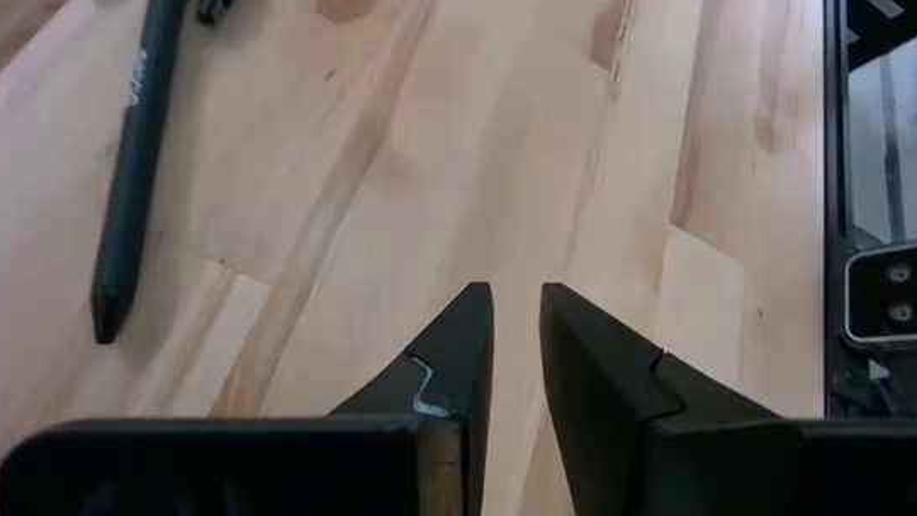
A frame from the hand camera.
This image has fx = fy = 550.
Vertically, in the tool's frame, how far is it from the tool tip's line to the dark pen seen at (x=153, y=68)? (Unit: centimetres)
up 4.1
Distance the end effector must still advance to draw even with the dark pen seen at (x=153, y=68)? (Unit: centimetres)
6.7
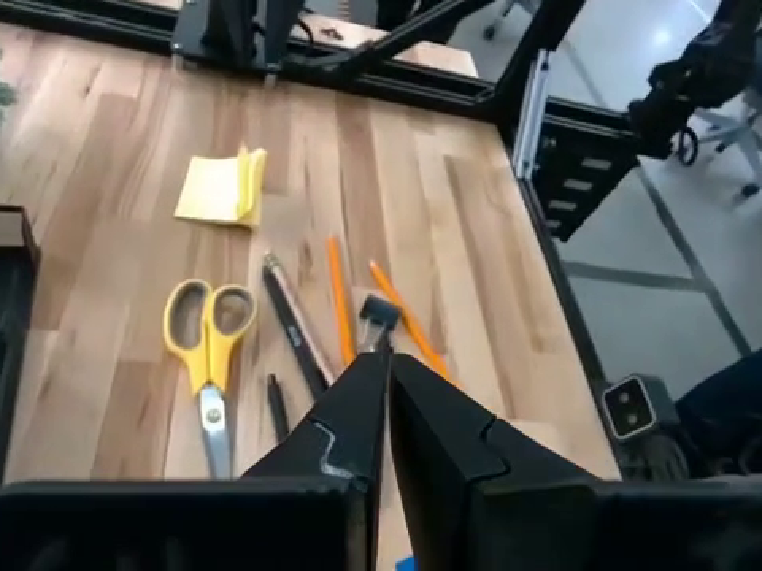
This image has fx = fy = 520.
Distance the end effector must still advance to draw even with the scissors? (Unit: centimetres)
27.4
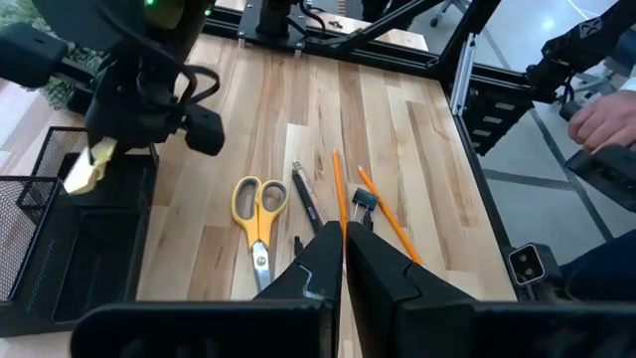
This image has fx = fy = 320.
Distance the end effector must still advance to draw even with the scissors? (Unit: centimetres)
25.3
